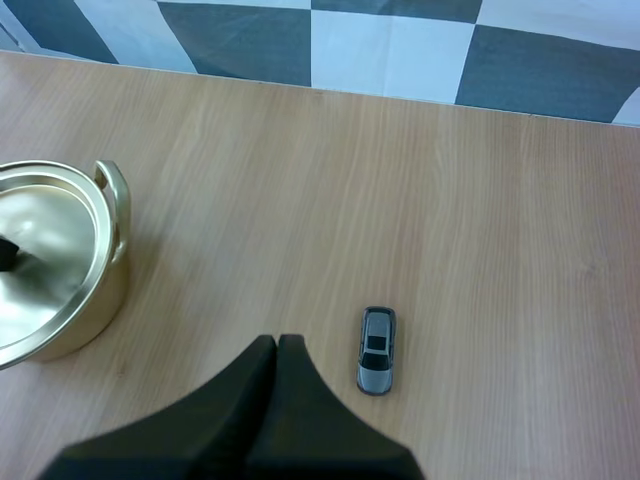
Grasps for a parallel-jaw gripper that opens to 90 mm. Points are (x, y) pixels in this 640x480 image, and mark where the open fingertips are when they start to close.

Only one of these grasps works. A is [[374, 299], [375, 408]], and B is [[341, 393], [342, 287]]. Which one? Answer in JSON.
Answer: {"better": "A", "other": "misses"}

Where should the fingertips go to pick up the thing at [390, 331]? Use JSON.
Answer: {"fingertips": [[345, 347], [406, 355]]}

